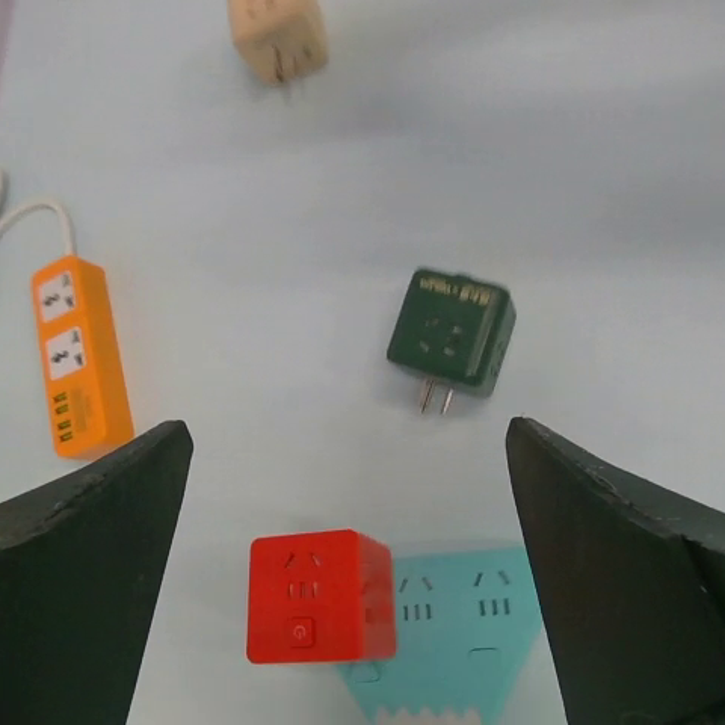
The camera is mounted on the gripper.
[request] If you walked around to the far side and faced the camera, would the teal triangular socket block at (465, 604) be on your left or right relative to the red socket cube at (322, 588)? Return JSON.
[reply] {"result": "left"}
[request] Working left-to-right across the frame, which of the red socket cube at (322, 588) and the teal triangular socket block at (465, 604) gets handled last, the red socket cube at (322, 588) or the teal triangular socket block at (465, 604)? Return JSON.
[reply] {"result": "the teal triangular socket block"}
